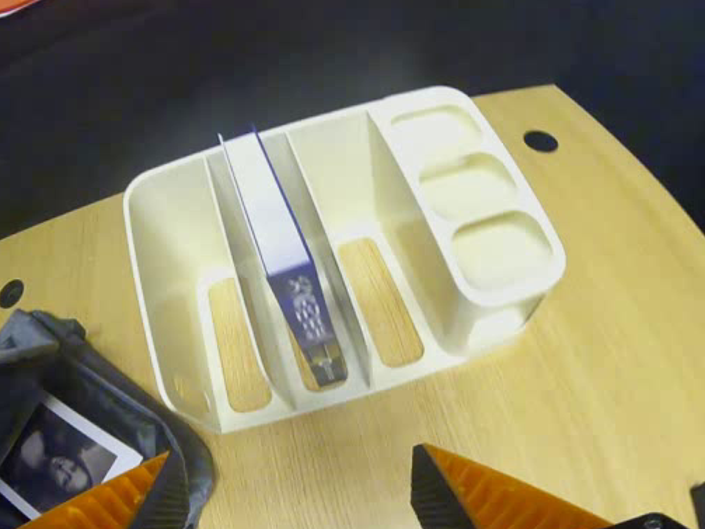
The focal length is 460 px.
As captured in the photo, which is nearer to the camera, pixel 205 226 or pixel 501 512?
pixel 501 512

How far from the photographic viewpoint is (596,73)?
648 mm

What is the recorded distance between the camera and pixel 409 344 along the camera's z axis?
47.1cm

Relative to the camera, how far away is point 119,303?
528mm

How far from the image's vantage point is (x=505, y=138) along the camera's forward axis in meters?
0.635

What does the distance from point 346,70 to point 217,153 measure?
0.870 ft

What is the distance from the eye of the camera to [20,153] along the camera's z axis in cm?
47.5

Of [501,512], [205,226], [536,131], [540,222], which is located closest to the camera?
[501,512]

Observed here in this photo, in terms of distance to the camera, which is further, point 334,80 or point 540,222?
point 334,80

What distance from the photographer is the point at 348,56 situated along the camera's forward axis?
0.523 m

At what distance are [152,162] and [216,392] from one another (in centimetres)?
38.8

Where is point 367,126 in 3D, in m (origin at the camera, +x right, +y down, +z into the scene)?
(0.018, -0.151, 0.421)

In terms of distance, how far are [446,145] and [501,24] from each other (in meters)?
0.315

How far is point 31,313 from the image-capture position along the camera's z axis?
0.489m

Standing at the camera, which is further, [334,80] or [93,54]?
[334,80]

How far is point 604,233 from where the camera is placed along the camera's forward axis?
1.756ft

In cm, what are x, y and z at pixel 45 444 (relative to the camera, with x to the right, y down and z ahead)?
(-32.1, 22.0, 36.1)

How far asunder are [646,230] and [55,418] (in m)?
0.788

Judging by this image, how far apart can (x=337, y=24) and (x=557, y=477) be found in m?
0.611

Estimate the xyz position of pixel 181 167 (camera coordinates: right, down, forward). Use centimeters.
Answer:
(-15.6, -10.4, 38.8)

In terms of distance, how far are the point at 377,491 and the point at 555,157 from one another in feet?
1.824

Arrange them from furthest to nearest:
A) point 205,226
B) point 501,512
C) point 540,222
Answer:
point 205,226 → point 540,222 → point 501,512

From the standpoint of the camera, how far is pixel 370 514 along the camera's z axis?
0.367m
